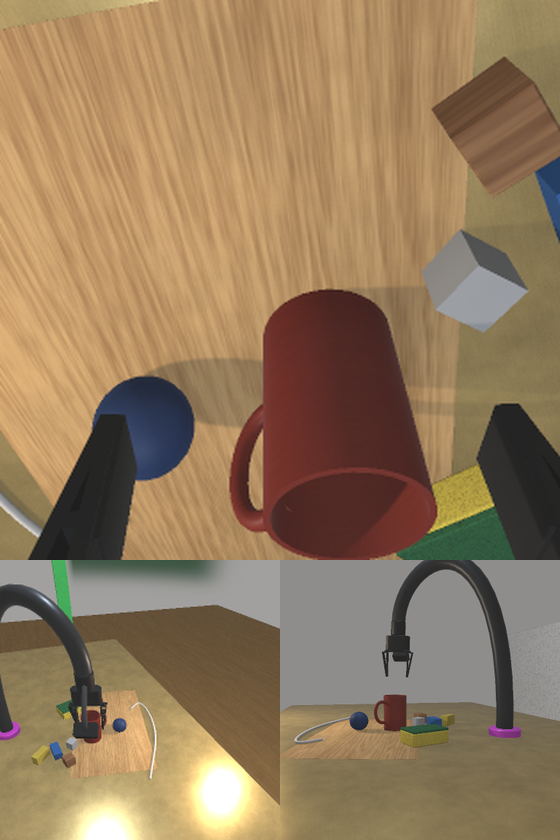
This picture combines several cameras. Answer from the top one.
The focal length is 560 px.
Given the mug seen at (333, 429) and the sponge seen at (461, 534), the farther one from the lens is the sponge.
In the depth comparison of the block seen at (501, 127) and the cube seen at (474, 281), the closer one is the block.
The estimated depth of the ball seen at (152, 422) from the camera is 29.4 cm.
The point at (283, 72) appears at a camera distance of 22.7 cm.
